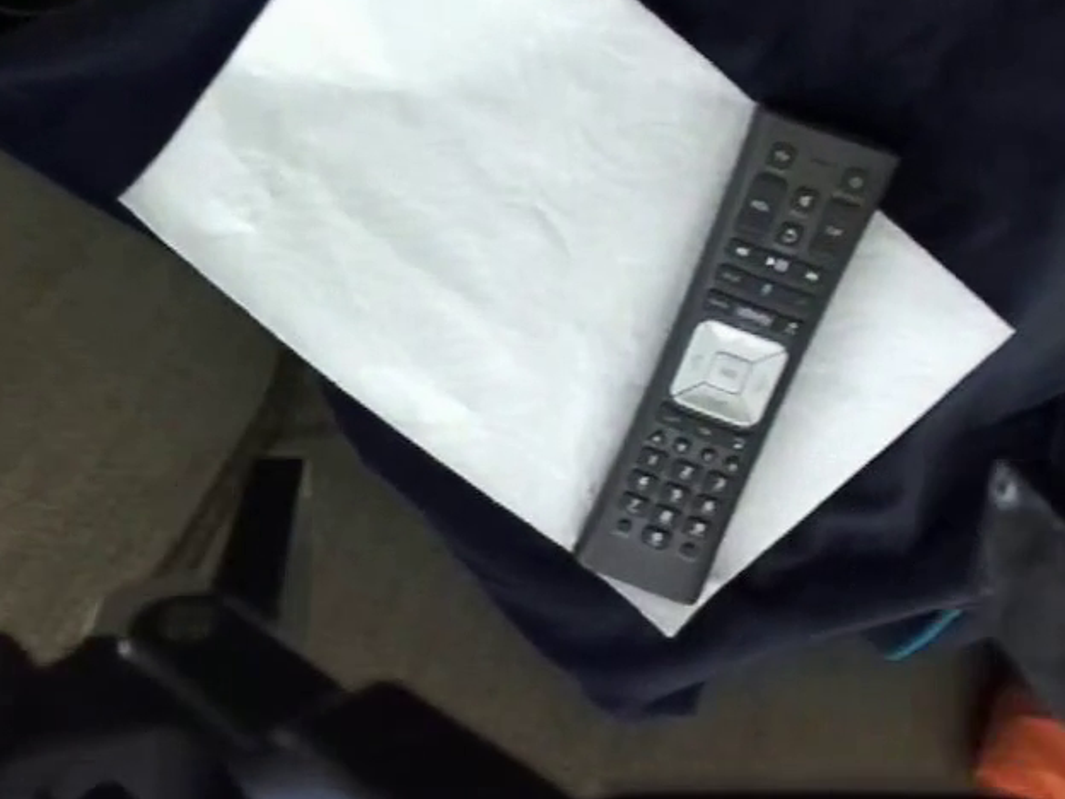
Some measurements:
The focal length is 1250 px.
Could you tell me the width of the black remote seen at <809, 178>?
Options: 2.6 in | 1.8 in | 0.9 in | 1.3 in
1.8 in
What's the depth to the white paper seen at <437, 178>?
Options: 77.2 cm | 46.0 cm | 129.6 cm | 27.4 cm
46.0 cm
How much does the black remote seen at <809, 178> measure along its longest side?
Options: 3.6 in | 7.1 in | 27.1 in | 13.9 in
7.1 in
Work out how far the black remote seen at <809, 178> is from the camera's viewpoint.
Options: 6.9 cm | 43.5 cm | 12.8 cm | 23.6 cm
43.5 cm
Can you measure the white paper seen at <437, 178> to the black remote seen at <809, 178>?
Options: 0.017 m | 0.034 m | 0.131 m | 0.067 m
0.131 m
